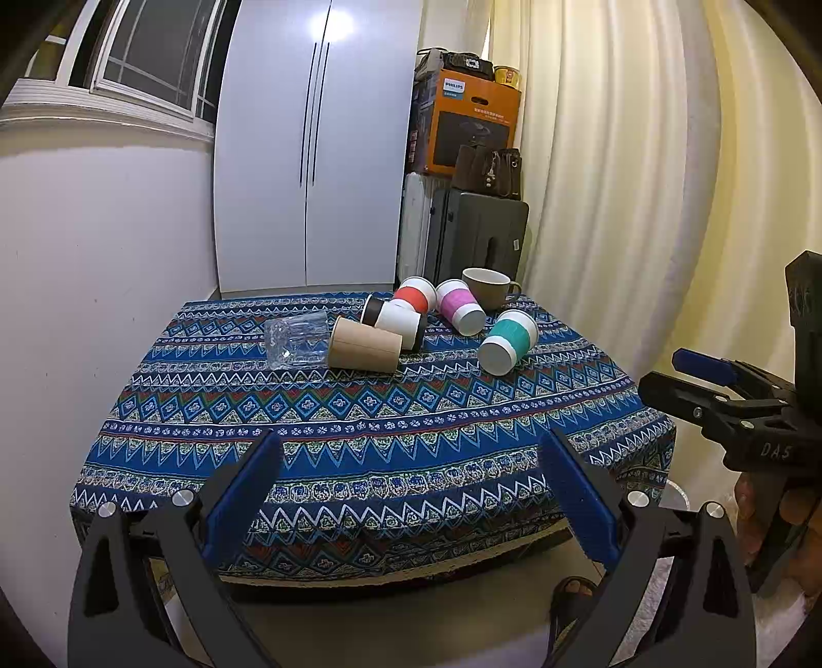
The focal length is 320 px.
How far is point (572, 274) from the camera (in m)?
1.09
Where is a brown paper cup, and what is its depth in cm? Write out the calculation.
Position in the image: (365, 346)
Opposite edges: (329, 341), (400, 349)
Apparent span = sqrt((400 - 329)**2 + (349 - 341)**2) = 71 px
Real span ~ 8.7 cm
Distance = focal length * real span / apparent span = 320 * 8.7 / 71 = 39.2 cm
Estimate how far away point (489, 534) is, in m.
0.28
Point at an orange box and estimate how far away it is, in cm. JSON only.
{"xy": [470, 123], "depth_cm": 116.0}
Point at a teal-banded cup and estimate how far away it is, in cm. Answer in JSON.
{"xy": [508, 341], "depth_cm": 41.3}
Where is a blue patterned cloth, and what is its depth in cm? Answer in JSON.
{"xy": [359, 431], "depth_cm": 31.9}
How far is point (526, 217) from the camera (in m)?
1.25
